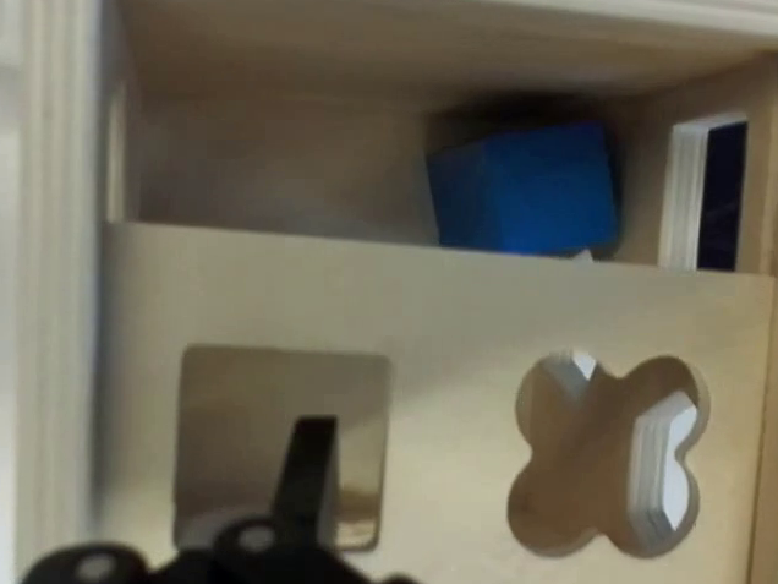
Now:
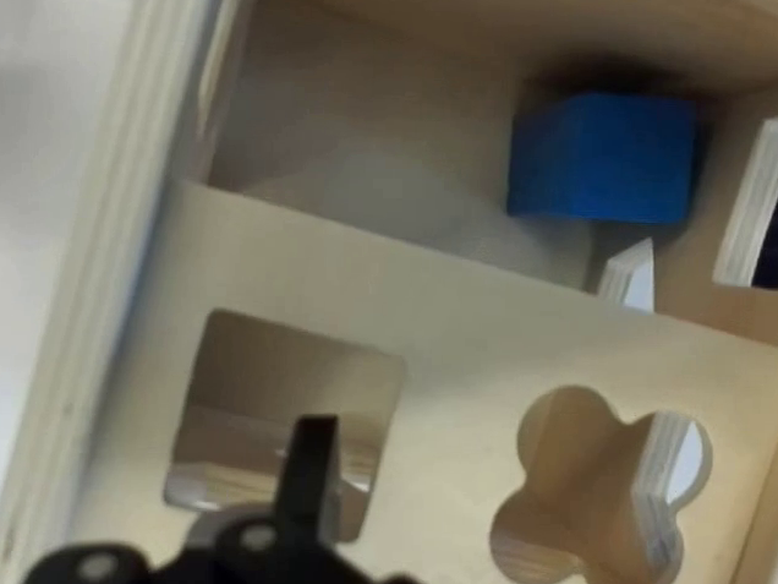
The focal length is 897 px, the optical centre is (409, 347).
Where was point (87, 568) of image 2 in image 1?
on the gripper
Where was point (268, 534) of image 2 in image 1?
on the gripper
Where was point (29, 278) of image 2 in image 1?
out of view
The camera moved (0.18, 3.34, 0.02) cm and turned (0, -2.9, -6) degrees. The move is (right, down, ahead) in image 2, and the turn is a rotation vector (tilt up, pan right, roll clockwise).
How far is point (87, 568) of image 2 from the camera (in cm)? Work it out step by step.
Same point in image 1: it moves with the camera, so can't triangulate
Depth: about 10.6 cm
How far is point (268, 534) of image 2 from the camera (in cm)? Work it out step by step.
Same point in image 1: it moves with the camera, so can't triangulate
Depth: about 11.6 cm
